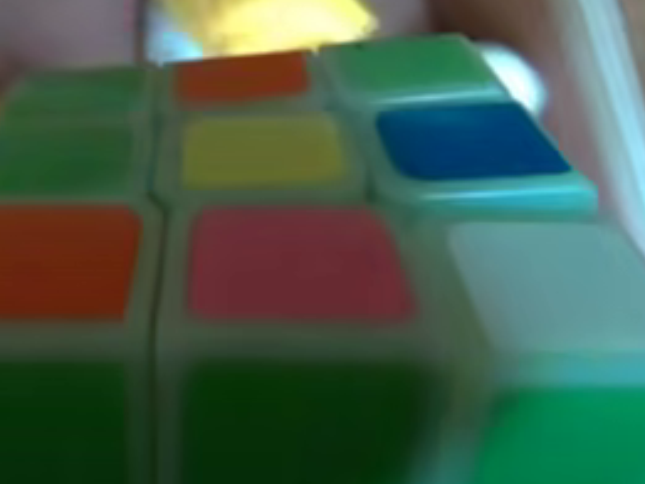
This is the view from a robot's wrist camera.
The colourful puzzle cube located at (x=282, y=337) lies at roughly five centimetres from the camera.
In camera coordinates, pixel (x=554, y=11) has a depth of fifteen centimetres.
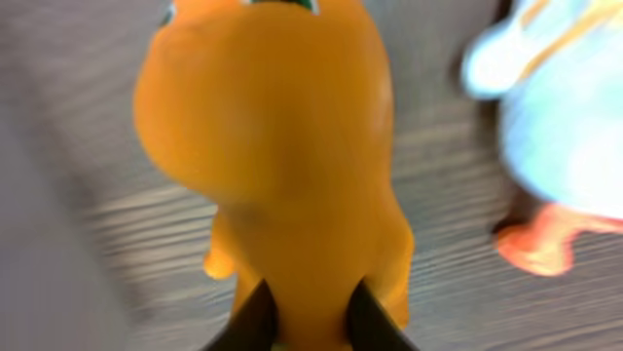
The orange toy located at (x=282, y=146) lies at roughly eight centimetres from the camera.
In camera coordinates, pixel (x=15, y=81) has a depth of fifteen centimetres.
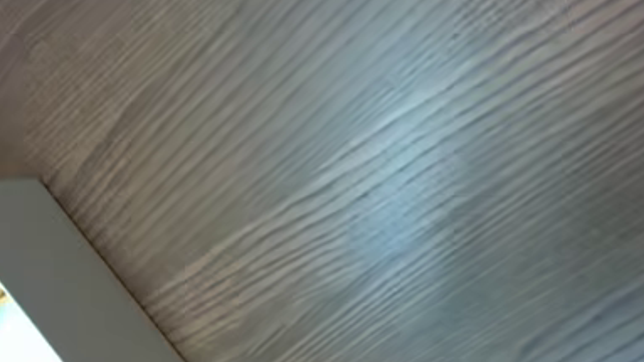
The container located at (x=63, y=287) lies at roughly thirty-seven centimetres from the camera.
In camera coordinates, pixel (x=397, y=256) has a depth of thirty-five centimetres.
